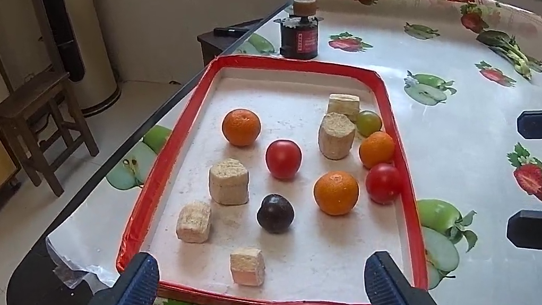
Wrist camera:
How wide does the hand have to open to take the red tomato at pixel 281,154 (m)?
=> About 0.030 m
Could you tell me the width of the orange at pixel 337,188 (m)?
=> About 0.035 m
Taking depth into account, what's the distance between the red tomato at pixel 281,154 and the orange at pixel 337,188 (m)?
=> About 0.057 m
